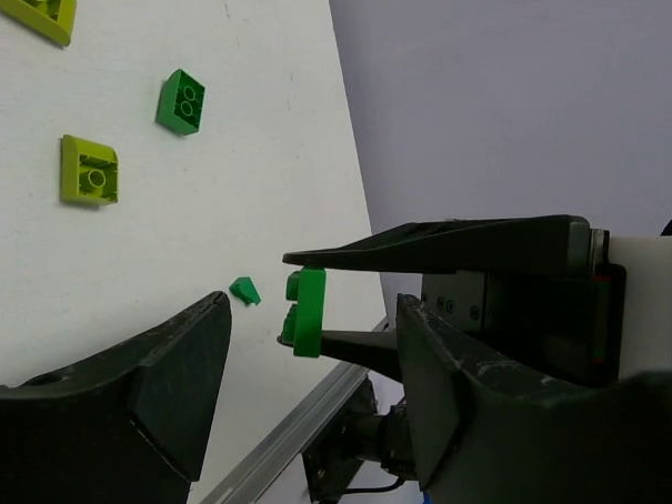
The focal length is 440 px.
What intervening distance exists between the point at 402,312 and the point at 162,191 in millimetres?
318

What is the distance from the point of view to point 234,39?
1.609 feet

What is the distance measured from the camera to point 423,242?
0.578 ft

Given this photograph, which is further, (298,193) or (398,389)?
(398,389)

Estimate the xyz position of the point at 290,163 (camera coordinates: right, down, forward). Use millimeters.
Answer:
(-60, -115, 569)

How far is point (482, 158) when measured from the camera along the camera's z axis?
72.1 centimetres

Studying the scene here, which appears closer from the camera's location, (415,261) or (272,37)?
(415,261)

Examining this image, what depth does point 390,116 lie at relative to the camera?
76.9cm

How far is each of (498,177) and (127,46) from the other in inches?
22.40

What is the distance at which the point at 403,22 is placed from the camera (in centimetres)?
72.4

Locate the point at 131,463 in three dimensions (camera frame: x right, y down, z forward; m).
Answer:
(-0.035, 0.037, 0.074)

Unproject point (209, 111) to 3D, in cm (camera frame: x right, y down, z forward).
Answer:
(-13.0, -14.4, 44.4)

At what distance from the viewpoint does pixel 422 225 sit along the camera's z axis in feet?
0.75

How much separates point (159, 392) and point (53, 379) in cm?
1.9

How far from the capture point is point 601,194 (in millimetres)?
660

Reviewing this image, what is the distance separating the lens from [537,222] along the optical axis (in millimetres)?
151

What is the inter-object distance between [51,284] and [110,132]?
12.9 centimetres

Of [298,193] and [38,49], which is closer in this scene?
[38,49]

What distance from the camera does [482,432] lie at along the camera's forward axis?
63 mm

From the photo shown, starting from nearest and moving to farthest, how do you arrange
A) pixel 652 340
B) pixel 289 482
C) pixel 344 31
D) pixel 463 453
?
pixel 463 453, pixel 652 340, pixel 289 482, pixel 344 31

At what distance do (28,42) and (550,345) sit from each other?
36.8cm

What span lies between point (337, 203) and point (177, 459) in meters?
0.59

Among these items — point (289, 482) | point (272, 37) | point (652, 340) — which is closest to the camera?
point (652, 340)
